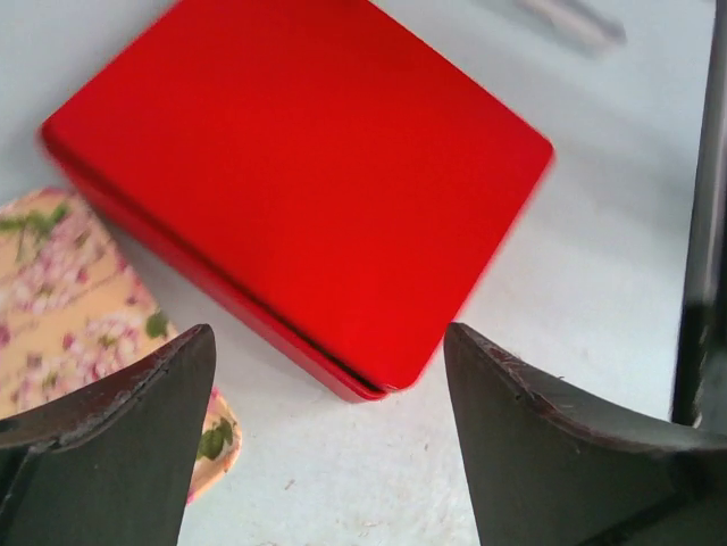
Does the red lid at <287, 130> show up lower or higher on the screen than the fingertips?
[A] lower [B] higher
B

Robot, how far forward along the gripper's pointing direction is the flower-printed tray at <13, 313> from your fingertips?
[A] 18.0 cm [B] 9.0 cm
B

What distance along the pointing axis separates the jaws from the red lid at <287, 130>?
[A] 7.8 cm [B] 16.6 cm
B

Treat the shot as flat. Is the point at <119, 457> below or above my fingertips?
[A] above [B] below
B

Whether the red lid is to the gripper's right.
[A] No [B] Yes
A

